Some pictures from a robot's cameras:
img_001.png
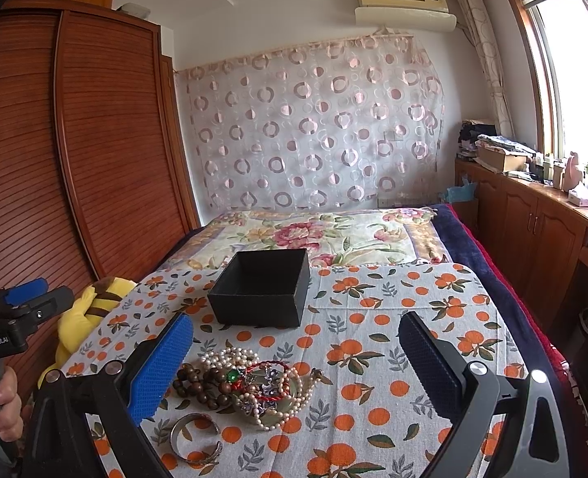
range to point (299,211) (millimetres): 2305
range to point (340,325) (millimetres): 322
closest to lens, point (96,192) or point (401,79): point (96,192)
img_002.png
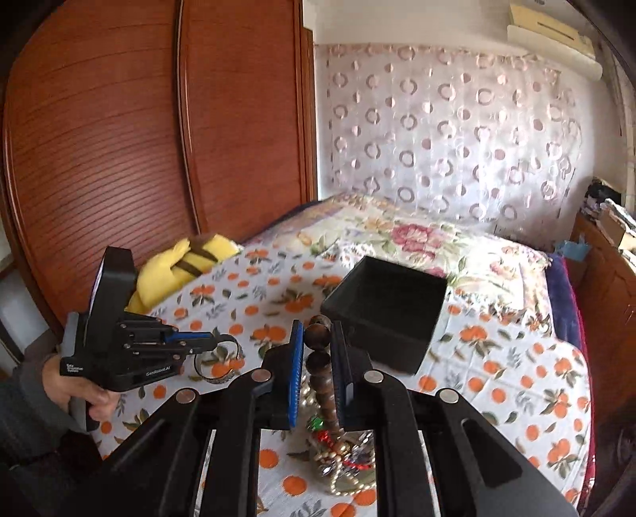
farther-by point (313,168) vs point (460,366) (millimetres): 2008
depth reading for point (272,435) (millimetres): 195
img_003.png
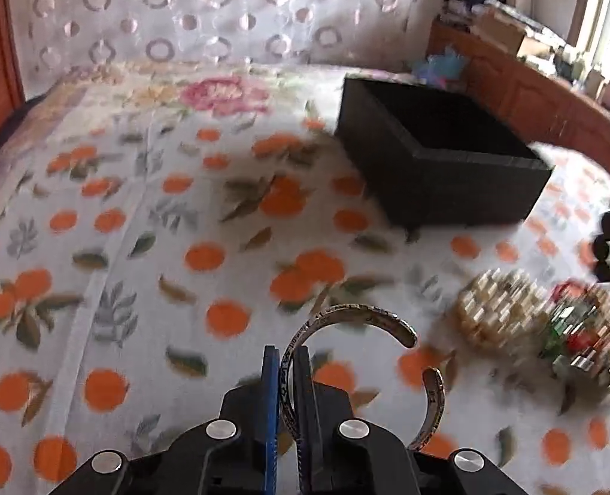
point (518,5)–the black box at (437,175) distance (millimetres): 2199
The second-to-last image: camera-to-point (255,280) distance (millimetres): 411
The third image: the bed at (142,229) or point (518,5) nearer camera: bed at (142,229)
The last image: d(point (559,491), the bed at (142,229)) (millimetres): 269
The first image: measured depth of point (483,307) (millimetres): 284
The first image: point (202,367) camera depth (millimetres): 278
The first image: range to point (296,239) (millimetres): 1248
